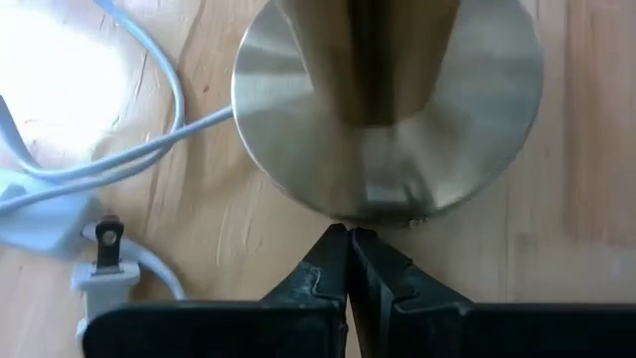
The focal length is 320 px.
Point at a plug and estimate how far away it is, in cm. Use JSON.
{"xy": [99, 259], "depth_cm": 10.8}
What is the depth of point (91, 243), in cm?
11.9
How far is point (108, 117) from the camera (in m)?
0.135
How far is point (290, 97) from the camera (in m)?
0.103
